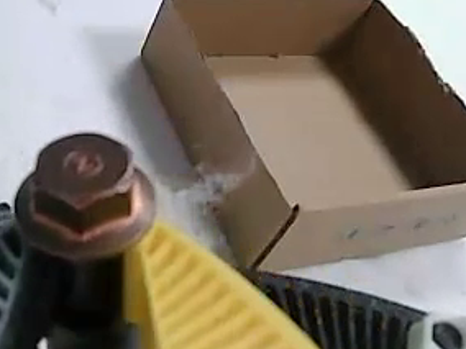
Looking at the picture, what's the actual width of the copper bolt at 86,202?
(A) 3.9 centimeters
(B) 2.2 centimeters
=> B
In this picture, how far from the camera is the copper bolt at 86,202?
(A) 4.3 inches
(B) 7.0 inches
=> A
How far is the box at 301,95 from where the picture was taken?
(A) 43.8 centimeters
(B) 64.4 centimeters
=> A
